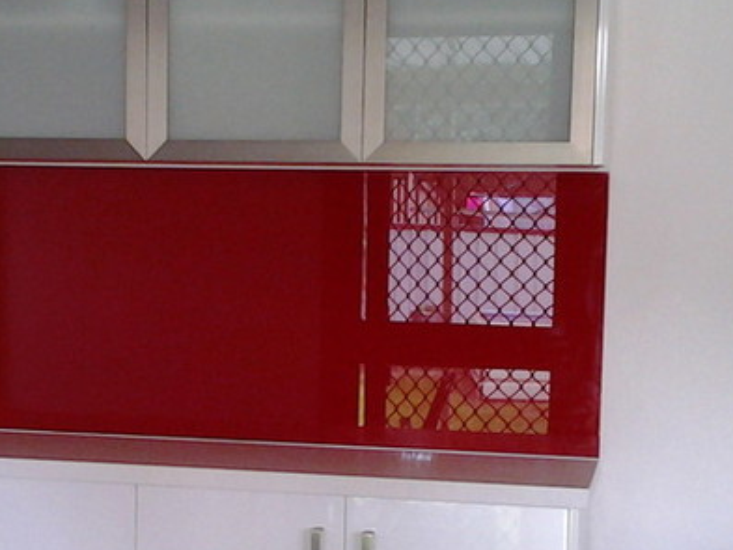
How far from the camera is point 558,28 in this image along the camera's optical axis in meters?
2.86

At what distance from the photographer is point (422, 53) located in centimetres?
289

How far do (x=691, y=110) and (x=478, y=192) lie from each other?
466mm

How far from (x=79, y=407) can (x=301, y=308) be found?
58 cm

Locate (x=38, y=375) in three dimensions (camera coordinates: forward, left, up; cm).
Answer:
(336, 76, -23)

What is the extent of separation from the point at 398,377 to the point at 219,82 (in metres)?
0.75

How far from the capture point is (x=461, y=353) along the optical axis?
3.18 m

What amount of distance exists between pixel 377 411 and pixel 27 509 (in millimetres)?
787

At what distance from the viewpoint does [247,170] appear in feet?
10.6

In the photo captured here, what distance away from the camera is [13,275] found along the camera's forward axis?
3357mm

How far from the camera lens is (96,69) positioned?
3.01 m

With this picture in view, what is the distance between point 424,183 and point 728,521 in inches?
37.6

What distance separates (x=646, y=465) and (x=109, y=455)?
1129 mm

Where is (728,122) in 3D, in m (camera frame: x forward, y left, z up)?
(3.06, -0.74, 0.31)

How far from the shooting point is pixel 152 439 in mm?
3291

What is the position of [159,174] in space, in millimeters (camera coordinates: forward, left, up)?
(3301, 468, 227)

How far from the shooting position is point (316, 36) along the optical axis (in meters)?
2.93

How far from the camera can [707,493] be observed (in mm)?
3077
